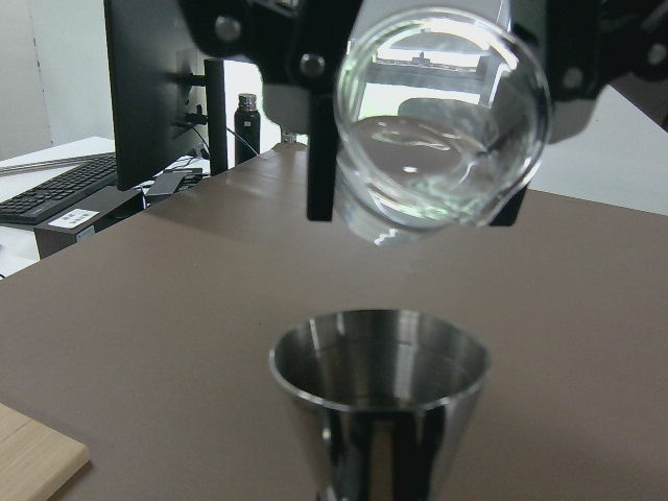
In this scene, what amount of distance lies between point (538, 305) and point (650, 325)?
153 mm

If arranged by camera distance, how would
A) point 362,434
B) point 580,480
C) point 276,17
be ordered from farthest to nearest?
point 580,480 > point 362,434 > point 276,17

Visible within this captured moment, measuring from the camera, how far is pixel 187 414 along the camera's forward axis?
18.23 inches

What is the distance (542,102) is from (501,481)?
1.319 feet

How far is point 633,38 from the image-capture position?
11.3cm

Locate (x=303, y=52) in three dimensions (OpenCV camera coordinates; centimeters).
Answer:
(-0.7, -4.5, 10.8)

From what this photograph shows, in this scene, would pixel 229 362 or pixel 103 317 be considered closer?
pixel 229 362

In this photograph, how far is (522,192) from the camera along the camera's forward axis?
142 millimetres

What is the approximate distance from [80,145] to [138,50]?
82.7cm

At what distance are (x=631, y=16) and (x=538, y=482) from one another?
0.423 metres

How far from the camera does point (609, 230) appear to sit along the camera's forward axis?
983mm

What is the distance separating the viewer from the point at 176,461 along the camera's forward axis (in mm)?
417

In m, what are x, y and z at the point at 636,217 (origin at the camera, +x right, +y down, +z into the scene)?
(0.660, -0.078, 1.060)

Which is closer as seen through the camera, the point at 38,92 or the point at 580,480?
the point at 580,480

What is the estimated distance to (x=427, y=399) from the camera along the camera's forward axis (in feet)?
0.550

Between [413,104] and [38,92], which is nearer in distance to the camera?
[413,104]

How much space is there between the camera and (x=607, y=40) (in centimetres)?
11.4

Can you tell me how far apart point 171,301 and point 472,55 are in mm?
578

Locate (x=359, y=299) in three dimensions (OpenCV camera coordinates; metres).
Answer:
(0.035, 0.063, 0.672)

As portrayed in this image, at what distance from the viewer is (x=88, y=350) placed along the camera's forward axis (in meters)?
0.531

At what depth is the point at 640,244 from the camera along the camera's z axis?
3.052 feet

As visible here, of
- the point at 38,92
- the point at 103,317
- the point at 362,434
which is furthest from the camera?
the point at 38,92

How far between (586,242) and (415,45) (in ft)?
3.016
